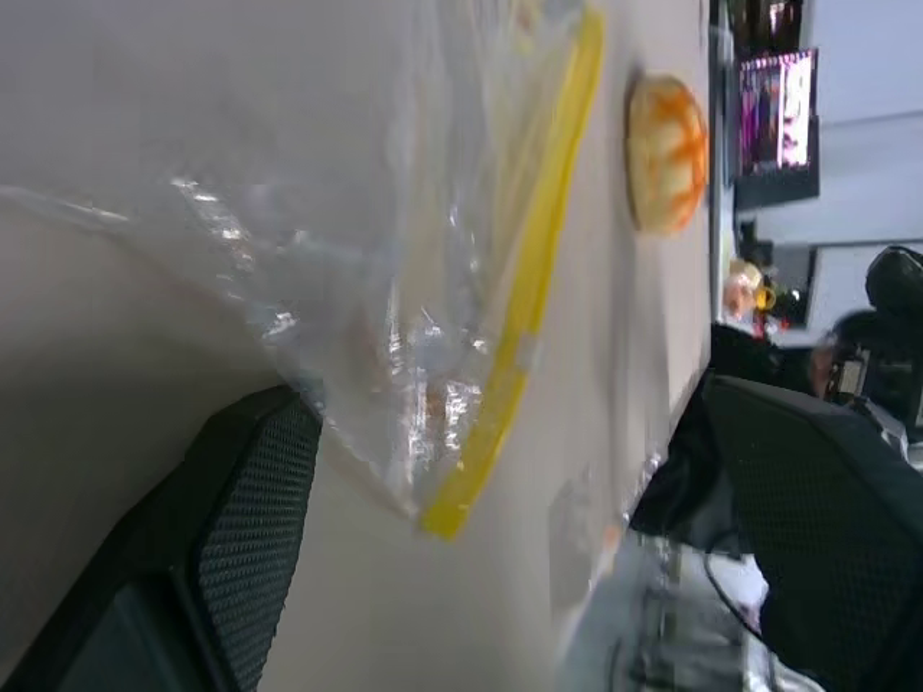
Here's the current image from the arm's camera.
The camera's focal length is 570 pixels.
**Question:** Give an estimate of the overall length of the orange snack at 668,130.
(A) 0.086 metres (B) 0.127 metres
**Answer:** A

**Question:** Could you estimate how far the orange snack at 668,130 is from the camera?
(A) 0.312 metres (B) 0.189 metres (C) 0.069 metres (D) 0.114 metres
**Answer:** A

